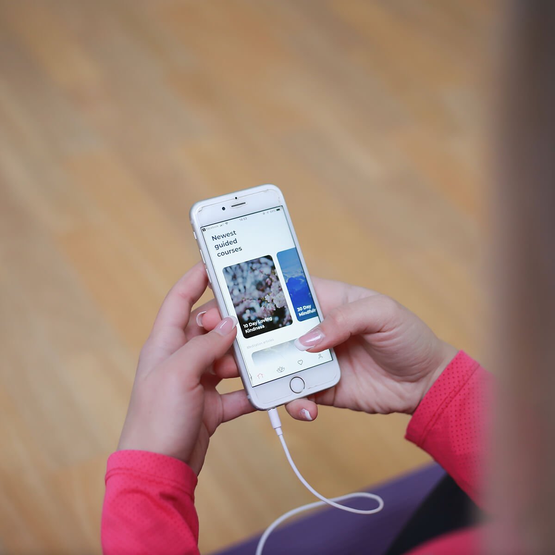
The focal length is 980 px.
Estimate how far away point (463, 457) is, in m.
0.59
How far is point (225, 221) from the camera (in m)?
0.62
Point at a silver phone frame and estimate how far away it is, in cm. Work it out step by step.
Position in the image: (275, 385)
Endpoints: (227, 194), (292, 399)
Size in pixels = √((292 - 227)² + (399 - 194)²) = 215 px
Actual size ≈ 13.5 cm
Distance from the camera = focal length · actual size / size in pixels = 980 · 13.5 / 215 = 61.5 cm
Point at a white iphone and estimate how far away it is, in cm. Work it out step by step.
Position in the image: (263, 293)
Endpoints: (231, 193), (296, 397)
Size in pixels = √((296 - 231)² + (397 - 193)²) = 214 px
Actual size ≈ 13.5 cm
Distance from the camera = focal length · actual size / size in pixels = 980 · 13.5 / 214 = 61.8 cm
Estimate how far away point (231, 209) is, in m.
0.62
